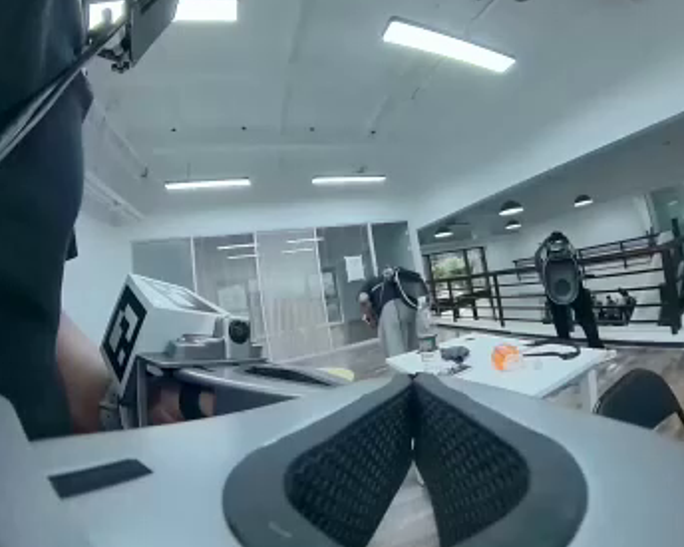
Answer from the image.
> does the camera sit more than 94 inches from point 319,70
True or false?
true
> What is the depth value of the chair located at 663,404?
562 millimetres
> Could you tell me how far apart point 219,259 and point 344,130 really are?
3065 millimetres
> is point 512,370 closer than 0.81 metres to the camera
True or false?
false
